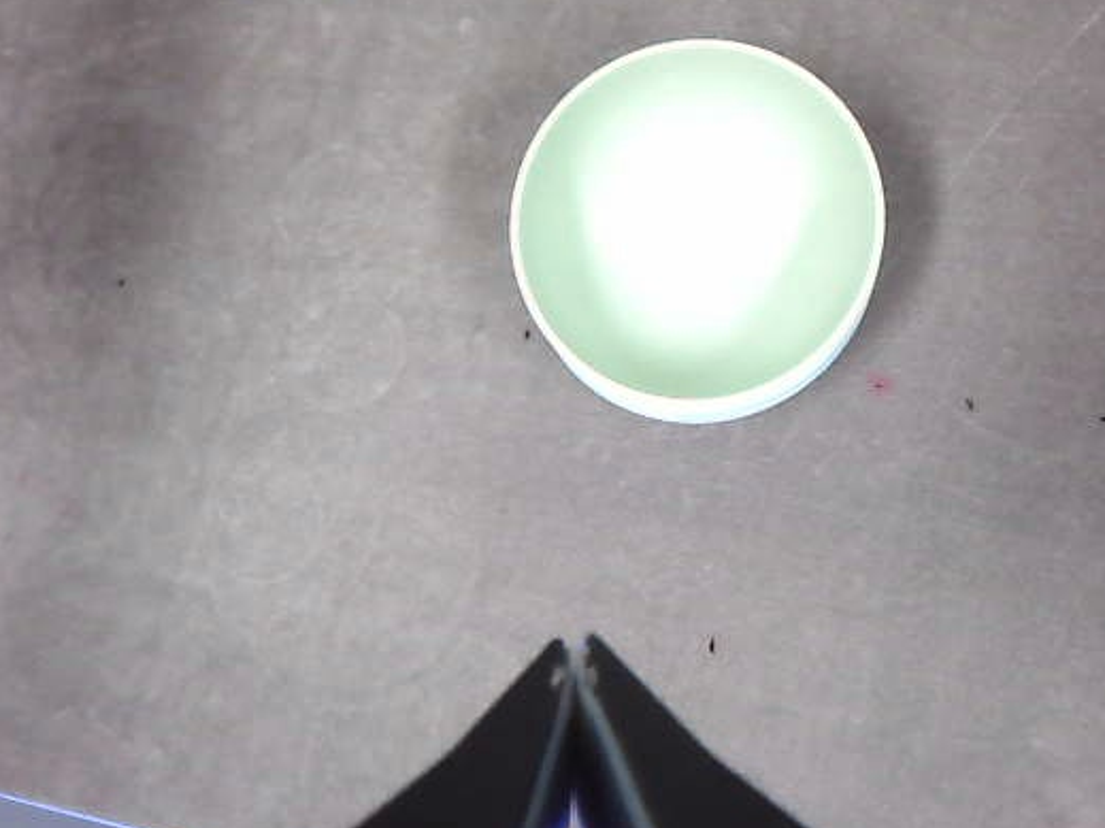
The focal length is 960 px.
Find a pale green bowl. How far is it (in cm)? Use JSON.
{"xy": [699, 209], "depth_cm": 42.5}
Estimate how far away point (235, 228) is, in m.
0.484
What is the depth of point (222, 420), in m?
0.466
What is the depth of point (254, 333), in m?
0.471
